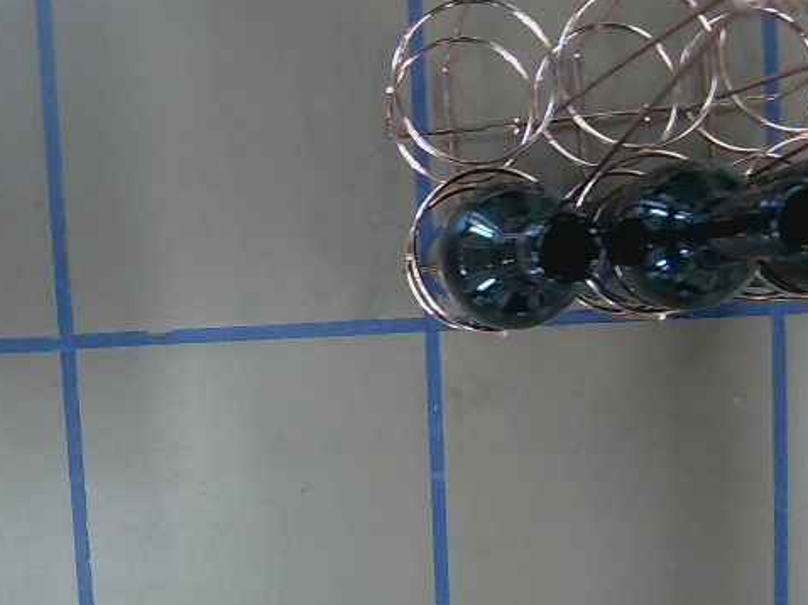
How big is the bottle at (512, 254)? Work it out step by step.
Actual size ~ 7.1 cm
Edges: (471, 323), (550, 192)
Size in the image = sqrt((550 - 471)**2 + (323 - 192)**2) = 153 px
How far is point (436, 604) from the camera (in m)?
0.54
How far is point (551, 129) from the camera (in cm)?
52.2
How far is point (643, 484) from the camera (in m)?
0.54
